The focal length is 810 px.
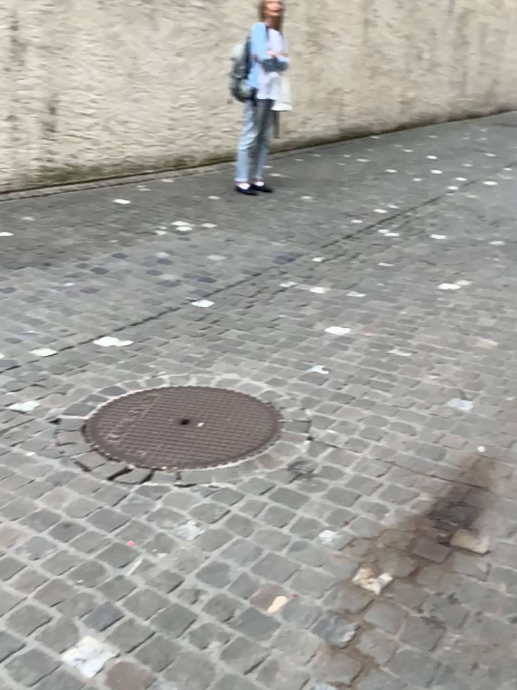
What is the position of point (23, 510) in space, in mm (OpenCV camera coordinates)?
(-703, 495, 2408)

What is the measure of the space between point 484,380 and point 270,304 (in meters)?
1.37

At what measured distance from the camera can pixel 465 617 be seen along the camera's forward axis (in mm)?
2034

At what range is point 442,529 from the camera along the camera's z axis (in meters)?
2.39

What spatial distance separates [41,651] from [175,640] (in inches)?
12.2

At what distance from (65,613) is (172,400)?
1300mm

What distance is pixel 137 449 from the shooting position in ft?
9.18

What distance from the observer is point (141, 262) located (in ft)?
16.4

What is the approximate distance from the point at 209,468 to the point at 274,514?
34 centimetres

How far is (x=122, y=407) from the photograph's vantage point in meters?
3.09

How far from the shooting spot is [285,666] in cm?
186

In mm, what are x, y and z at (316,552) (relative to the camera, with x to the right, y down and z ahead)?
(166, 592, 2278)

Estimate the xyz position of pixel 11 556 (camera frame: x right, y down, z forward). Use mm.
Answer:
(-669, 572, 2178)

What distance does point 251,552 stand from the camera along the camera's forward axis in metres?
2.27

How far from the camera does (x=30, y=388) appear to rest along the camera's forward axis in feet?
10.7

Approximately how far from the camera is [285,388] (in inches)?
132
